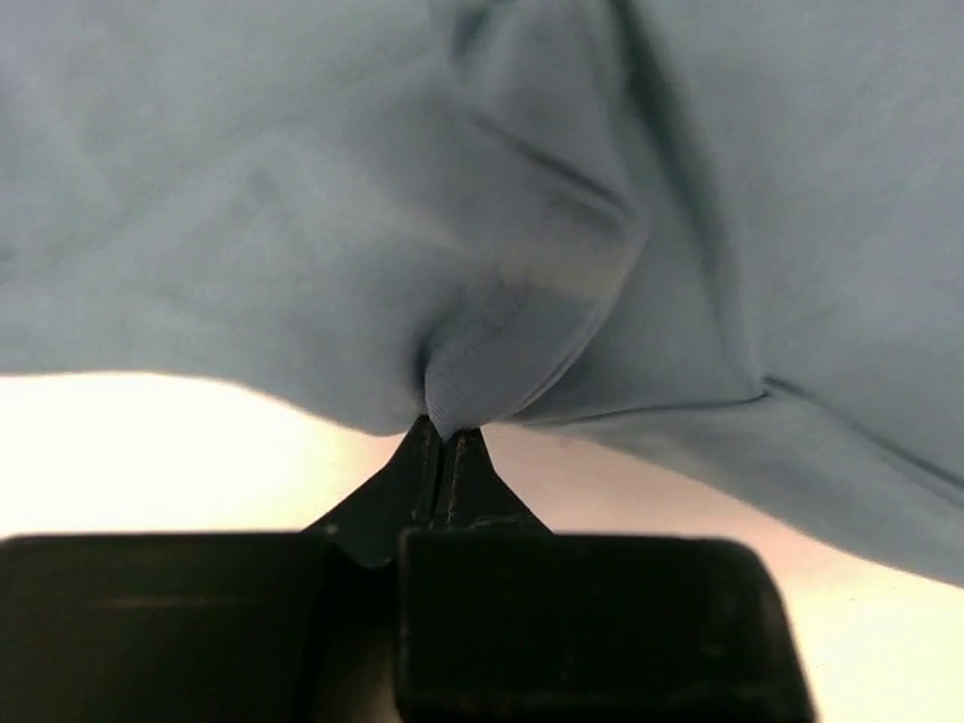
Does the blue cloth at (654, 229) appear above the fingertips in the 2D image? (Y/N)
Y

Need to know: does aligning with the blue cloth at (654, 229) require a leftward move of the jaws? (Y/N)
N

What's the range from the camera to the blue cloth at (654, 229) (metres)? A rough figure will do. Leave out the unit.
0.14

